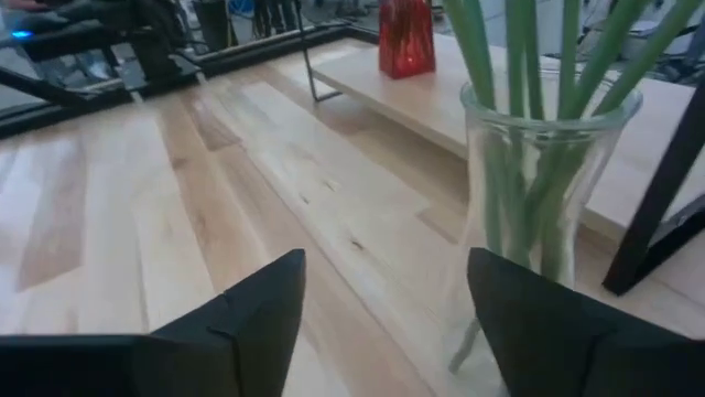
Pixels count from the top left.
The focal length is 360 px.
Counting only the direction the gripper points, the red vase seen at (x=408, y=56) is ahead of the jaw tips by 12 in.
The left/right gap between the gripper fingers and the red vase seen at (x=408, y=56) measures 2 in right.
